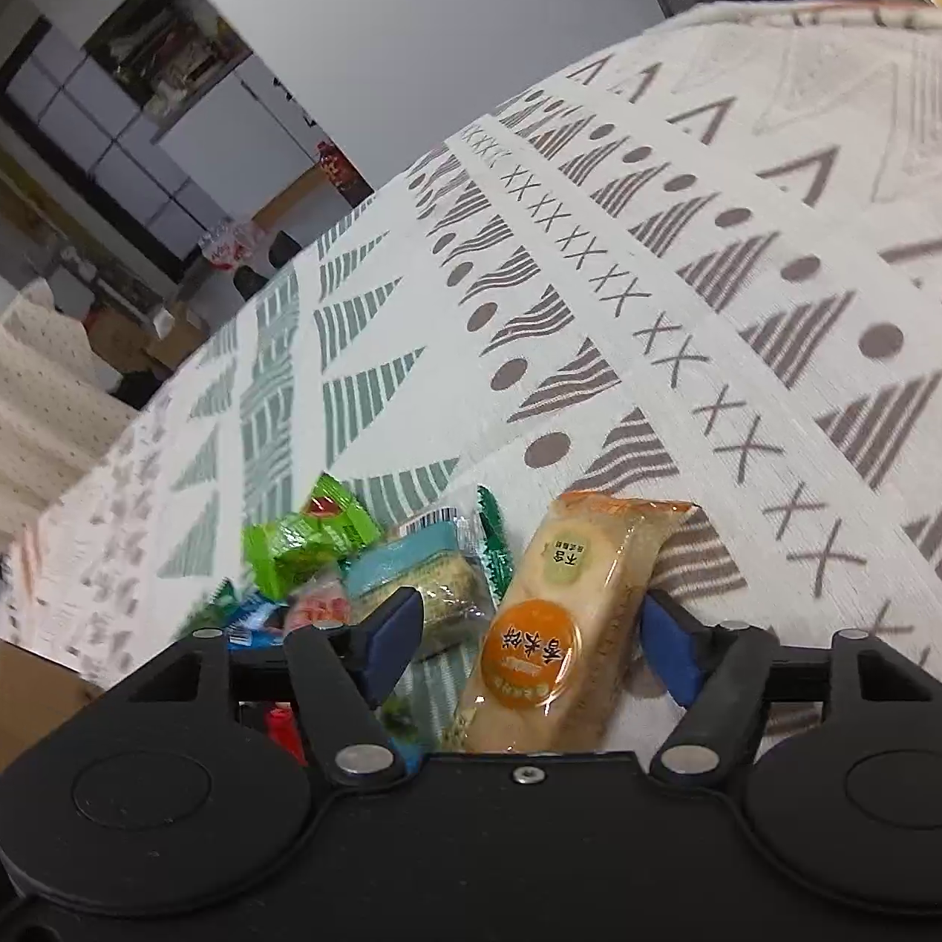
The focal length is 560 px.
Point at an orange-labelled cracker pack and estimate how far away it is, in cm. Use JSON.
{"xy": [551, 662], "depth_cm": 12.3}
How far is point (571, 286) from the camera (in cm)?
24.8
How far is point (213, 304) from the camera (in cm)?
207.5
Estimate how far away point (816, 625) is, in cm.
12.9
